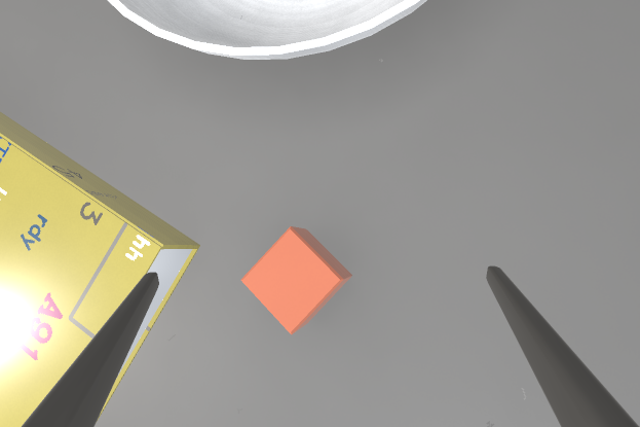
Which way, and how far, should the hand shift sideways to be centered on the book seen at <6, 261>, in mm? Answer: Left 130 mm.
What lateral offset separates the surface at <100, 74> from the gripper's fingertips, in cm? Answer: Left 11.2 cm.
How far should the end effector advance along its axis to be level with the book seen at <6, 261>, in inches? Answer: About 1.8 in.
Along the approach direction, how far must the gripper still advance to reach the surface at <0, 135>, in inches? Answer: About 3.0 in.
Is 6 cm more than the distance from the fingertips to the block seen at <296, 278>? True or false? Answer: True.
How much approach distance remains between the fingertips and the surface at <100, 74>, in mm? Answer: About 121 mm.
